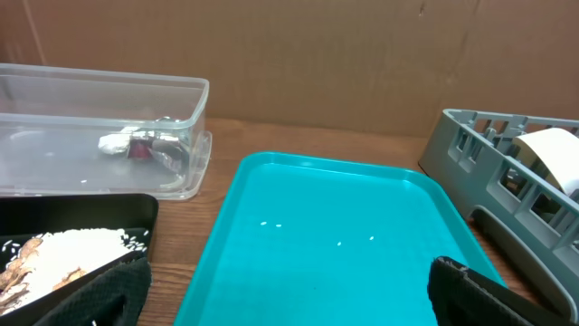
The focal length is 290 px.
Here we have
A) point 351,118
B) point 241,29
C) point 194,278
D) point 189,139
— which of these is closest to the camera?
point 194,278

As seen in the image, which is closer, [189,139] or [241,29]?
[189,139]

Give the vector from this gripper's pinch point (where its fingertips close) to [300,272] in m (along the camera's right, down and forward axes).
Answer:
(0.011, 0.074, 0.197)

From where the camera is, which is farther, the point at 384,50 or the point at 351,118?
the point at 351,118

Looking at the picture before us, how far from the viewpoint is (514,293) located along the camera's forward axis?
68 mm

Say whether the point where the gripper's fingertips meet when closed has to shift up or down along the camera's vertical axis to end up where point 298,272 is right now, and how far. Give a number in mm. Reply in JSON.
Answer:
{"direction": "down", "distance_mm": 74}

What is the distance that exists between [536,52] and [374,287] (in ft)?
1.917

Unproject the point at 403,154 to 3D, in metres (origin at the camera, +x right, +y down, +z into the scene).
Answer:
(0.215, -0.018, 0.557)

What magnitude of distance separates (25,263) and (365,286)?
313mm

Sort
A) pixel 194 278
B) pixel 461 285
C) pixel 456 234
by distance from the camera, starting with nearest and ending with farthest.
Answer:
pixel 461 285
pixel 194 278
pixel 456 234

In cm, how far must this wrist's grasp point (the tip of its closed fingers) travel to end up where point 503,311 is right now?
5.7

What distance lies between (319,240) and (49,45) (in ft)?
2.037

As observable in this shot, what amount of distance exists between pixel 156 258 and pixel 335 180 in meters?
0.260

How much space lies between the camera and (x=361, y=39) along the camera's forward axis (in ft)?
1.789

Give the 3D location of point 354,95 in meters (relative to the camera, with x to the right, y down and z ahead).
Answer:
(0.130, -0.139, 0.598)

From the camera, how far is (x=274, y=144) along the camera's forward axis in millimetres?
534

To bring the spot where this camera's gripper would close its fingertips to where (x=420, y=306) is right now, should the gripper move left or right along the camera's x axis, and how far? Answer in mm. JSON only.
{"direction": "right", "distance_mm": 123}

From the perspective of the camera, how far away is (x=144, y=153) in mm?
342

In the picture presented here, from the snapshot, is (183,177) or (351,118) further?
(351,118)

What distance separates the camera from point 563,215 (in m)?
0.287

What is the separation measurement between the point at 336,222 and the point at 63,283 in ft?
0.907

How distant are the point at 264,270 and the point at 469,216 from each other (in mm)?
294

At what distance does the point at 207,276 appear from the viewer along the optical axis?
271 mm

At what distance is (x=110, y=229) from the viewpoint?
0.312m

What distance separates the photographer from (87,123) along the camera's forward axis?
30.5cm

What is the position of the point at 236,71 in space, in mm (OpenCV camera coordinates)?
(-106, -180, 575)

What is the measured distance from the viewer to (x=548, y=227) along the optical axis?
0.298m
